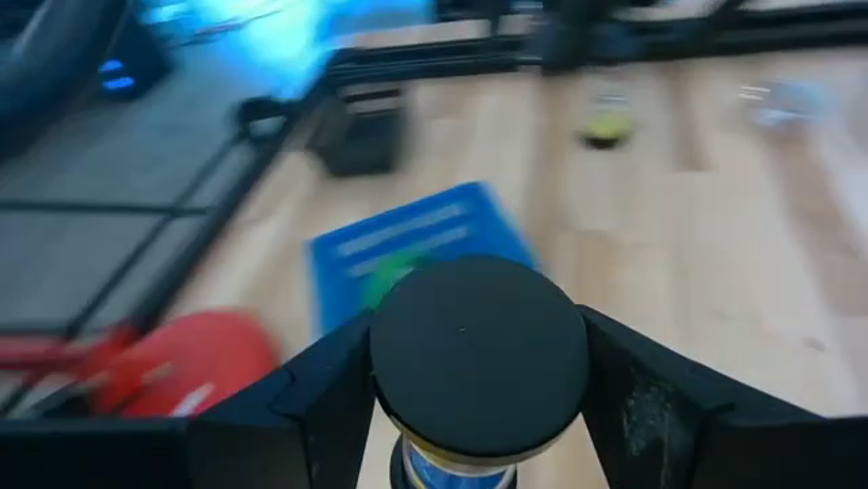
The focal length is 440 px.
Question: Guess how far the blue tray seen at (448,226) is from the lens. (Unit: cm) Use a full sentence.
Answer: The camera is separated from the blue tray seen at (448,226) by 38.0 centimetres.

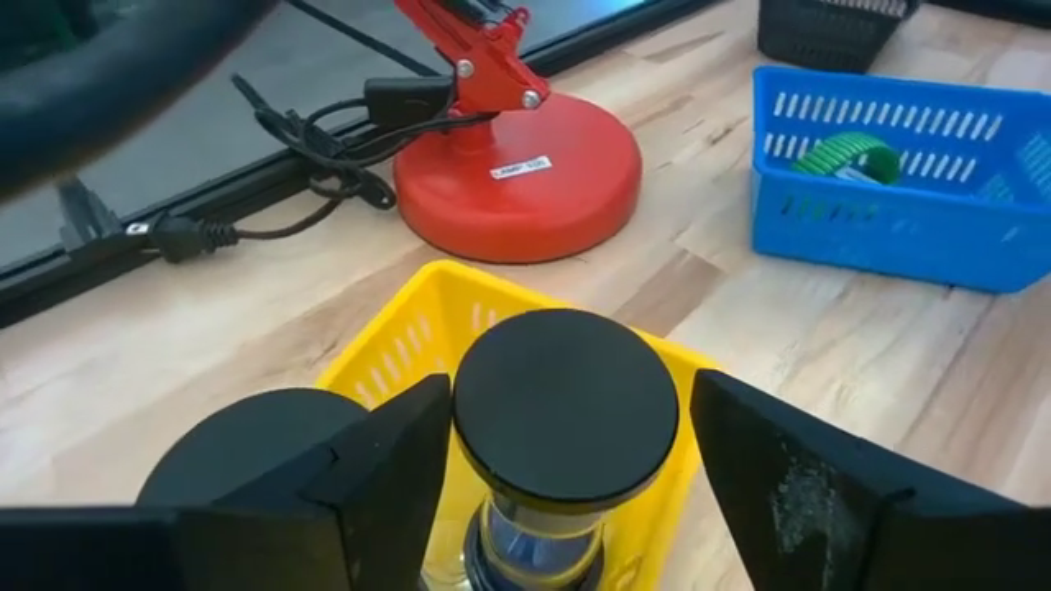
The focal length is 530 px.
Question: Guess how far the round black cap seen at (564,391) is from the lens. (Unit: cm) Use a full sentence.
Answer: The camera is separated from the round black cap seen at (564,391) by 9.3 centimetres.

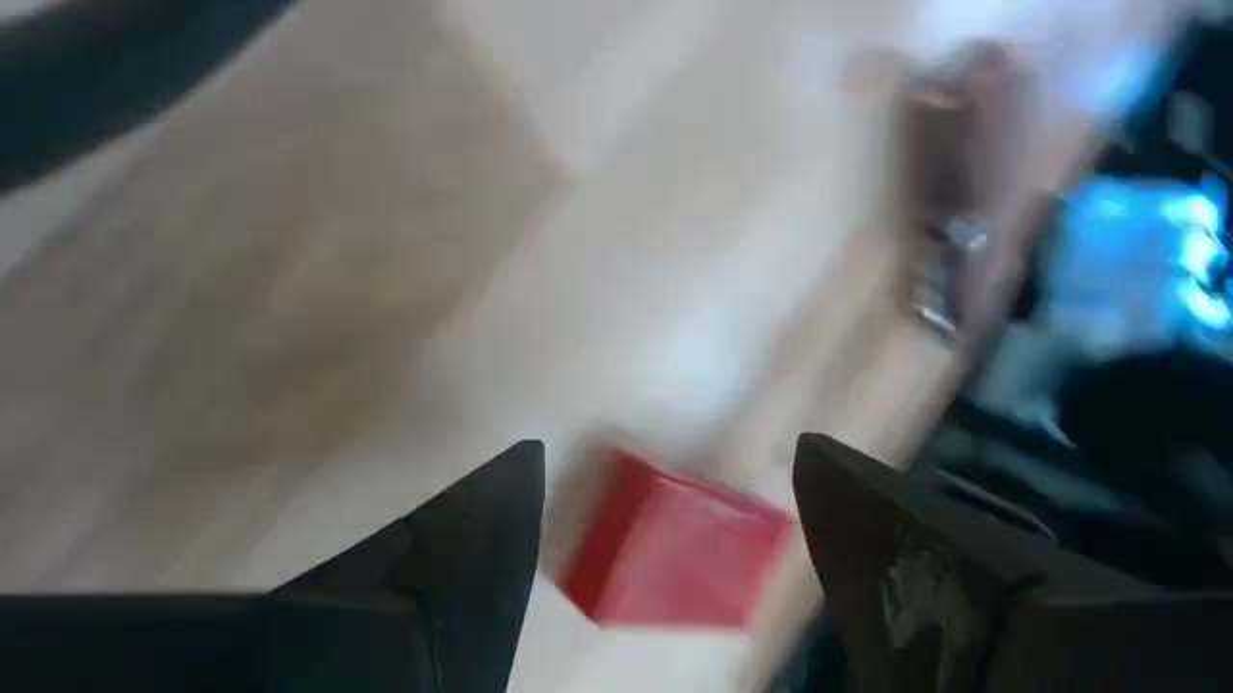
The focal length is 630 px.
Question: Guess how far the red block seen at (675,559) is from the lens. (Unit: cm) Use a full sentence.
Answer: The camera is separated from the red block seen at (675,559) by 13.9 centimetres.

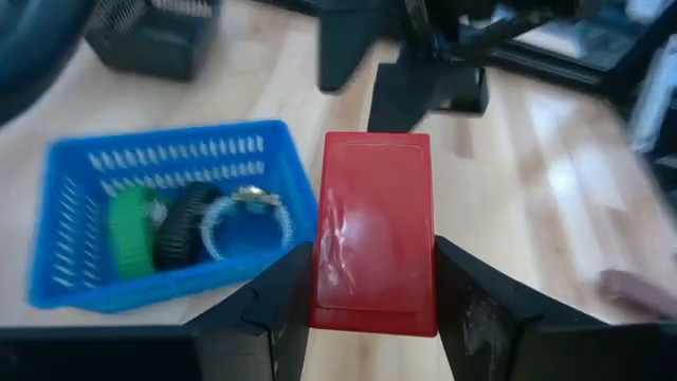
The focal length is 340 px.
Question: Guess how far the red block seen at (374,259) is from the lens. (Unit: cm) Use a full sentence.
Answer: The camera is separated from the red block seen at (374,259) by 9.6 centimetres.

